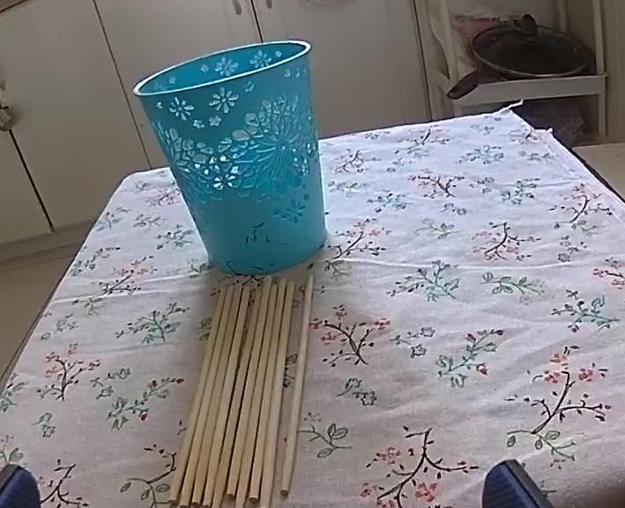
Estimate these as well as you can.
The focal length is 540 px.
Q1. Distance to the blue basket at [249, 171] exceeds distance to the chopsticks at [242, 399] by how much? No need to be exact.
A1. 70 mm

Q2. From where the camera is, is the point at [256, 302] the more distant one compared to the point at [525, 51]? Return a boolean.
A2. false

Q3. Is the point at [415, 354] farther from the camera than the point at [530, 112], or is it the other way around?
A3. the point at [530, 112]

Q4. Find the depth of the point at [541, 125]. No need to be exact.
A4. 1121 mm

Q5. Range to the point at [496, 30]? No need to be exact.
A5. 1116 mm

